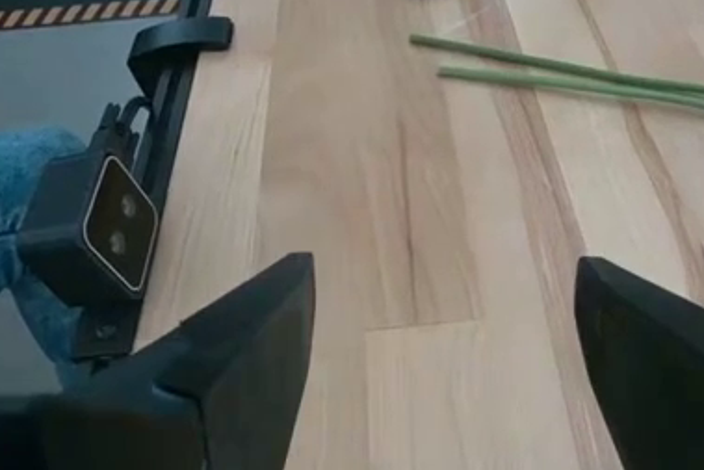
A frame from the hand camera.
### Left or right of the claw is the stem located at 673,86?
Right.

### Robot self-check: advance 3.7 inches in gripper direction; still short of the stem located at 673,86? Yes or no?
Yes.

